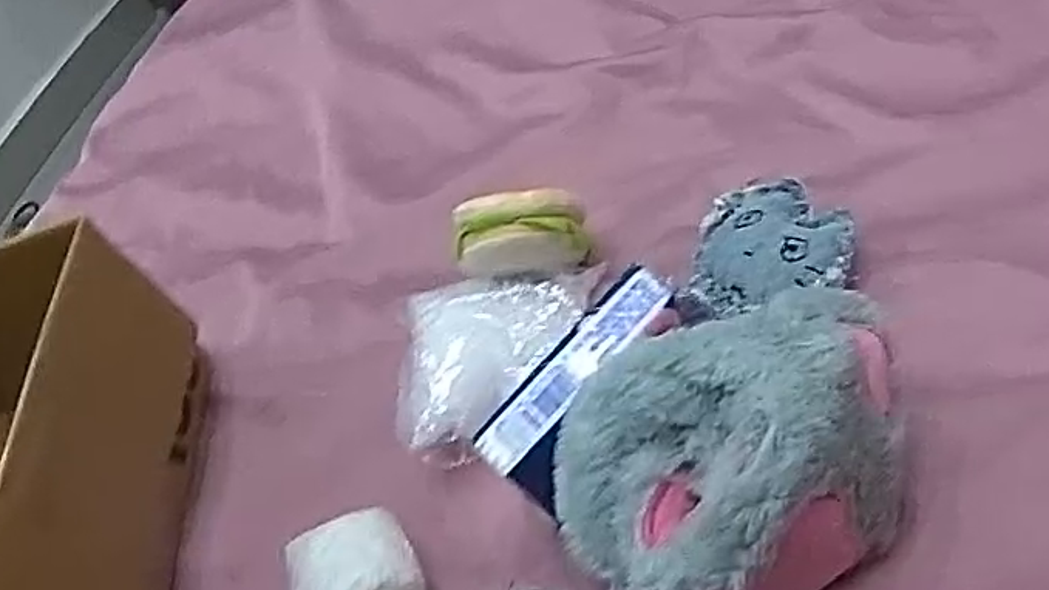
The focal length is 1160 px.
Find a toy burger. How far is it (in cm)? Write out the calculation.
Position in the image: (522, 230)
Edge pixels: (451, 241), (591, 230)
Span in the image = √((591 − 451)² + (241 − 230)²) = 140 px
True span ≈ 5.2 cm
Distance = focal length × true span / span in the image = 1160 × 5.2 / 140 = 43.1 cm
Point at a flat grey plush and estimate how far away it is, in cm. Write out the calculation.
Position in the image: (785, 240)
Edge pixels: (691, 261), (855, 224)
Span in the image = √((855 − 691)² + (261 − 224)²) = 168 px
True span ≈ 6.0 cm
Distance = focal length × true span / span in the image = 1160 × 6.0 / 168 = 41.4 cm
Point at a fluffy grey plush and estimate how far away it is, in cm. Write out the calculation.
Position in the image: (731, 470)
Edge pixels: (559, 529), (897, 409)
Span in the image = √((897 − 559)² + (529 − 409)²) = 359 px
True span ≈ 9.6 cm
Distance = focal length × true span / span in the image = 1160 × 9.6 / 359 = 31.0 cm
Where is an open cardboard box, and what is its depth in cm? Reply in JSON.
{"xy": [33, 461], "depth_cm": 34.1}
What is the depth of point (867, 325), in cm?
31.2
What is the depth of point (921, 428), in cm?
34.5
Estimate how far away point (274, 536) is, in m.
0.40
